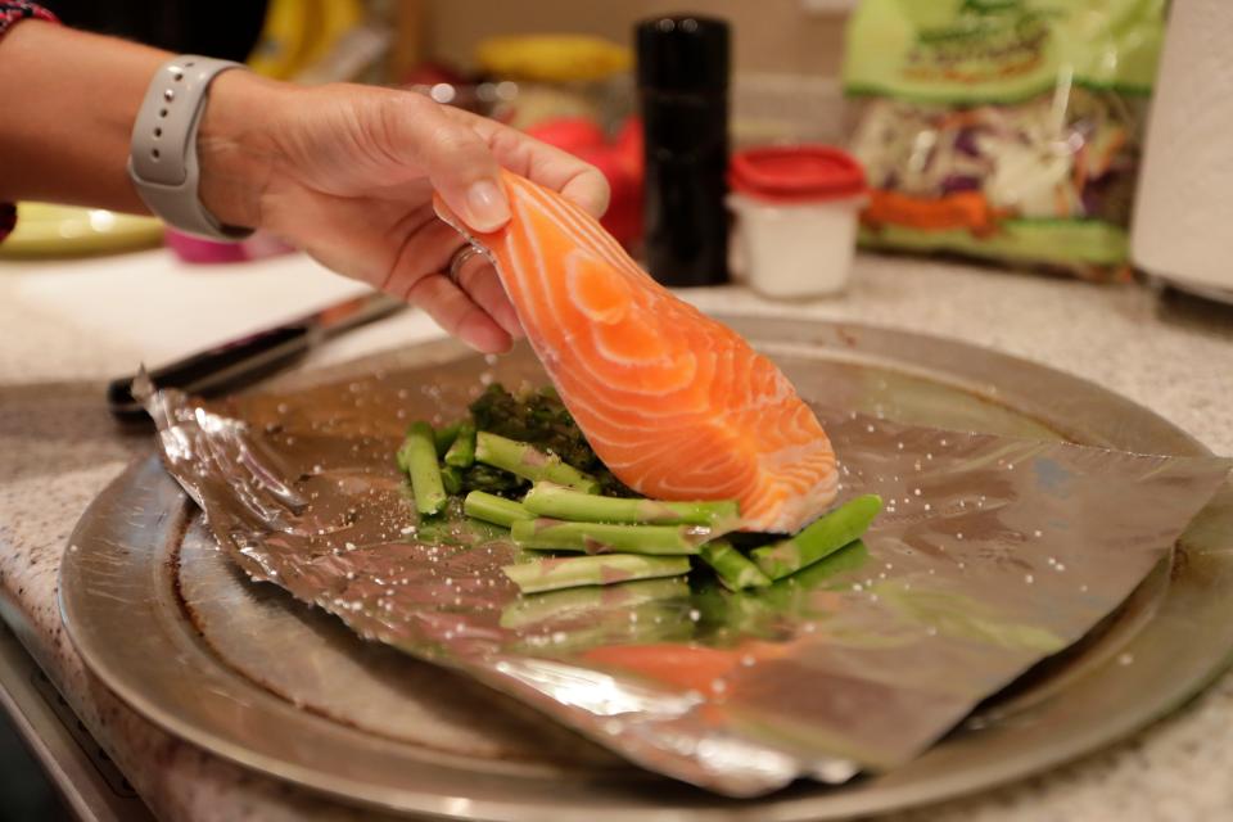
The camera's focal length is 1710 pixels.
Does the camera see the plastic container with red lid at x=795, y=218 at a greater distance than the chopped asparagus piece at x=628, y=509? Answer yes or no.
Yes.
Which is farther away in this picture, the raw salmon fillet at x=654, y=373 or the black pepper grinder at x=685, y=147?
The black pepper grinder.
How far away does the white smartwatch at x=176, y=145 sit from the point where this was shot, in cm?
Approx. 66.4 centimetres.
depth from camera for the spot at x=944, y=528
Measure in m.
Approx. 0.560 metres.
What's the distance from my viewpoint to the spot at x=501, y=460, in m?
Approx. 0.597 metres.
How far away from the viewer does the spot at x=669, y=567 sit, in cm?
Approx. 54.4 centimetres.
